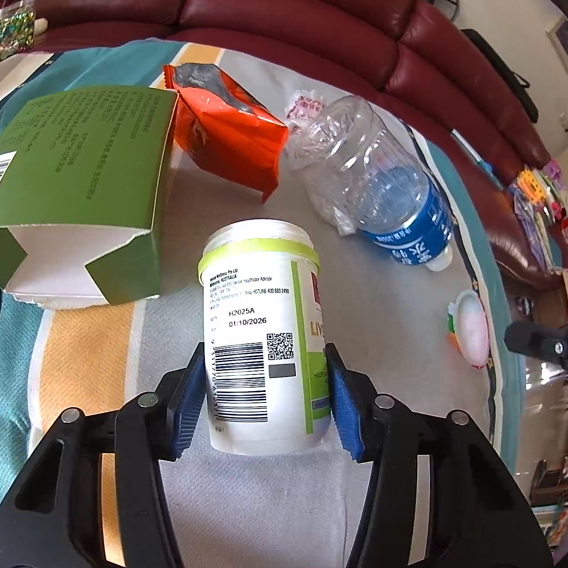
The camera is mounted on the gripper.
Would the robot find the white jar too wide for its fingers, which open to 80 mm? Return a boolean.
false

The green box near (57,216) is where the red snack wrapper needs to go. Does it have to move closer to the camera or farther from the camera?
closer

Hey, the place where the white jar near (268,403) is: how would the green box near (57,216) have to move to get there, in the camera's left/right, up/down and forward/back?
right 67 mm, then down 60 mm, then forward 16 mm

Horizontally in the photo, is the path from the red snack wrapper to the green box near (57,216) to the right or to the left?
left

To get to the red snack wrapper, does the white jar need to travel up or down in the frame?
up

